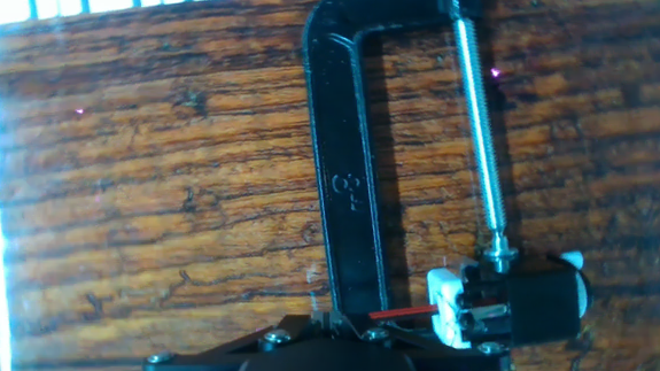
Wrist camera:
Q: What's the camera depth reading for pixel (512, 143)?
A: about 0.398 meters
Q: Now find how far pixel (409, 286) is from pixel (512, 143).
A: about 0.136 meters
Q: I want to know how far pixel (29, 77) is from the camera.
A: about 0.401 meters
